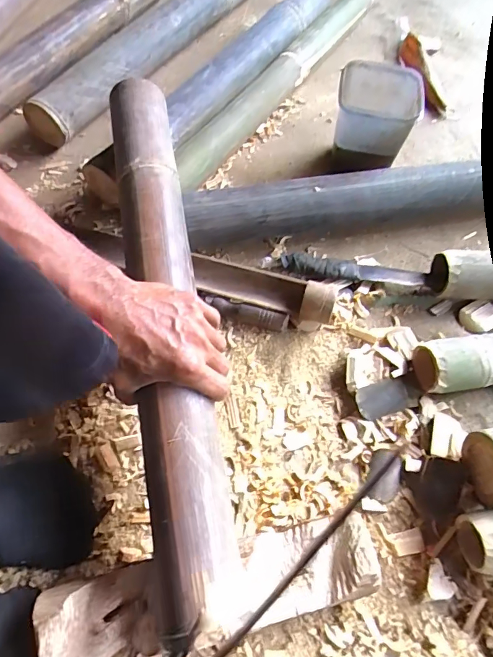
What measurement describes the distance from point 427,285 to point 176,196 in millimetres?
338

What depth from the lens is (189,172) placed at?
1.967 feet

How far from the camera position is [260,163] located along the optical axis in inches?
26.34

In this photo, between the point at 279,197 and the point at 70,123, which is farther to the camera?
the point at 70,123

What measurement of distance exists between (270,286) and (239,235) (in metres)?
0.085

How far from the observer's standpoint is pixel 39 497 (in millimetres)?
444

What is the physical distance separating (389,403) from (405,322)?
0.120 meters

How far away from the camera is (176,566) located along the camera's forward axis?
34.0 centimetres

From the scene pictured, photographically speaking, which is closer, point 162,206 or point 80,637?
point 80,637

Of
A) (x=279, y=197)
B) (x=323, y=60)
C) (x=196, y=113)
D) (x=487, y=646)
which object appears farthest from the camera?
(x=323, y=60)

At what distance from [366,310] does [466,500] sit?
0.240 metres

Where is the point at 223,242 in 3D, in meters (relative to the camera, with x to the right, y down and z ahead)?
(-0.031, -0.117, 0.586)

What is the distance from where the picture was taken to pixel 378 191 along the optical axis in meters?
0.567

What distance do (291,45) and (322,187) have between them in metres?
0.287

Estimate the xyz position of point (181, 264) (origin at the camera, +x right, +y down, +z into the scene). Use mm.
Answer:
(-68, -67, 453)

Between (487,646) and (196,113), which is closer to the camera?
(487,646)

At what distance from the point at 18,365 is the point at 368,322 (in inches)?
16.24

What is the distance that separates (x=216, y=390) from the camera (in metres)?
0.400

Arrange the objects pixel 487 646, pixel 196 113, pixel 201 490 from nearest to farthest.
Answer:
1. pixel 201 490
2. pixel 487 646
3. pixel 196 113

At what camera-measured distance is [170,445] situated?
1.214 ft

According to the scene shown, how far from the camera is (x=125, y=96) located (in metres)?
0.522

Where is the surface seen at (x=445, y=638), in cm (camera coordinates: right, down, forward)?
(18.7, 29.2, 40.8)

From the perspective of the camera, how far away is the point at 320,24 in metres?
0.706
